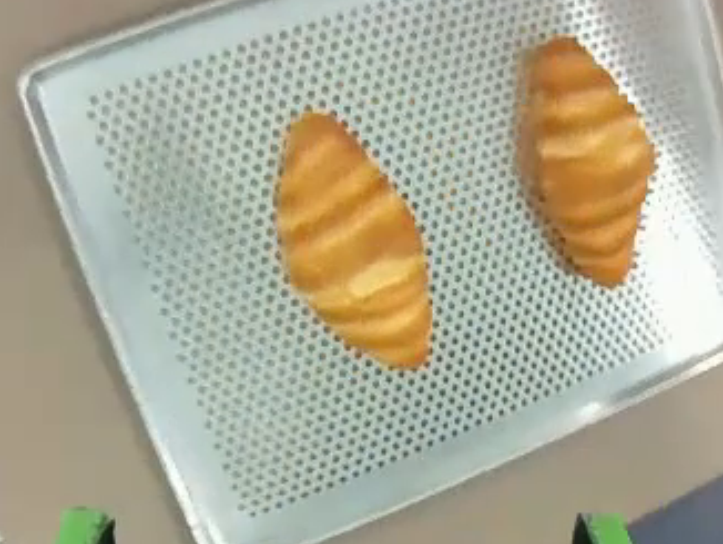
(1) How far from point (688, 405) is point (43, 52) in cm? Answer in JSON.
Solution: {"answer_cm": 46.7}
(2) Compute the depth of point (125, 389) in camera coordinates. I need it in cm. Answer in JSON.
Solution: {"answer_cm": 42.6}
(3) Please compute the straight-line distance between point (420, 538) and point (278, 63). I need it in cm. Answer in JSON.
Solution: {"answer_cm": 30.0}
(4) What distance is point (688, 405) from the camera at in cm? Answer in JSON.
Solution: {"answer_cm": 52.6}
(5) Depth to point (178, 41), please. I need it in cm. Answer in JSON.
Solution: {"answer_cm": 40.0}
(6) Say which is nearer to the lens: point (278, 63) or point (420, 538). Answer in JSON.
Solution: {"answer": "point (278, 63)"}
(7) I'd like to know which is nearer the camera: point (617, 440) or point (43, 52). Answer in JSON.
Solution: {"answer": "point (43, 52)"}
